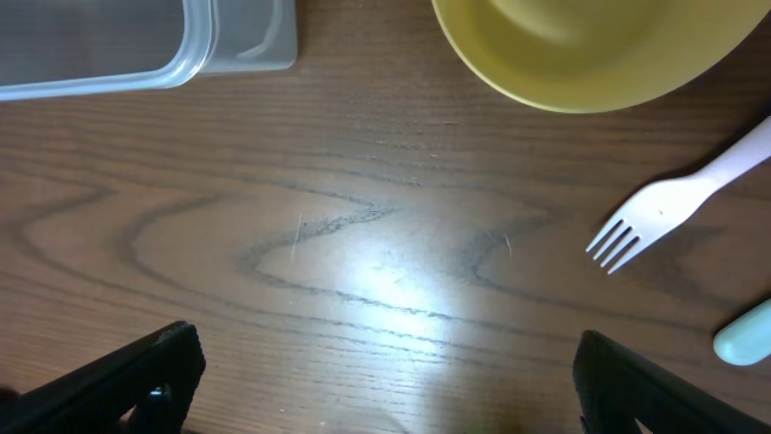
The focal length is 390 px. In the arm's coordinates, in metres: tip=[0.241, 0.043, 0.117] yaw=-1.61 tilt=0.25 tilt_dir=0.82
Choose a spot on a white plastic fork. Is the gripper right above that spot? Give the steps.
White plastic fork: pixel (667, 200)
Going straight down, the gripper lands at: (427, 217)
Error right in the picture ≈ 0.115 m
Error up in the picture ≈ 0.017 m
Picture right, in the arm's axes = (cos(yaw), sin(yaw)) = (cos(-1.61), sin(-1.61)) = (-0.039, -0.999)
Picture up, in the arm's axes = (-sin(yaw), cos(yaw)) = (0.999, -0.039)
Move = error right × picture right + error up × picture up = 0.115 × (-0.039, -0.999) + 0.017 × (0.999, -0.039) = (0.012, -0.116) m
Target = tip + move = (0.241, 0.043) + (0.012, -0.116) = (0.253, -0.073) m
Length of the move = √(0.012² + (-0.116)²) = 0.117 m
Lined up (within 0.02 m)? 0.117 ≥ 0.02, so no
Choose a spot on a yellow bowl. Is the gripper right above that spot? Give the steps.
Yellow bowl: pixel (580, 56)
Going straight down, the gripper lands at: (427, 217)
Error right in the picture ≈ 0.068 m
Error up in the picture ≈ 0.083 m
Picture right, in the arm's axes = (cos(yaw), sin(yaw)) = (cos(-1.61), sin(-1.61)) = (-0.039, -0.999)
Picture up, in the arm's axes = (-sin(yaw), cos(yaw)) = (0.999, -0.039)
Move = error right × picture right + error up × picture up = 0.068 × (-0.039, -0.999) + 0.083 × (0.999, -0.039) = (0.080, -0.071) m
Target = tip + move = (0.241, 0.043) + (0.080, -0.071) = (0.321, -0.028) m
Length of the move = √(0.080² + (-0.071)²) = 0.107 m
Lined up (within 0.02 m)? 0.107 ≥ 0.02, so no
